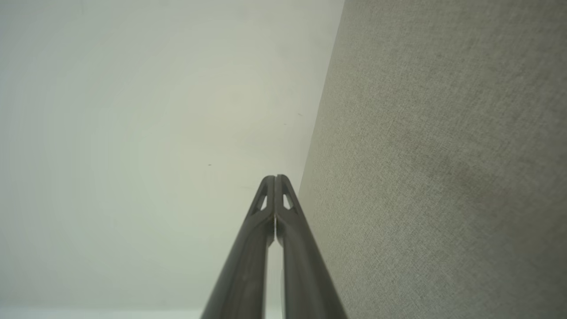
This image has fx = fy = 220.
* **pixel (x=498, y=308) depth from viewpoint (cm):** 11
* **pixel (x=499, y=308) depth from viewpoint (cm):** 11
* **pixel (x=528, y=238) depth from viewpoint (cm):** 10
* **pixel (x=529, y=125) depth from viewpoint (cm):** 11
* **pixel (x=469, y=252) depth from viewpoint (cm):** 14
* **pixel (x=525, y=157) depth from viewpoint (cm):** 11
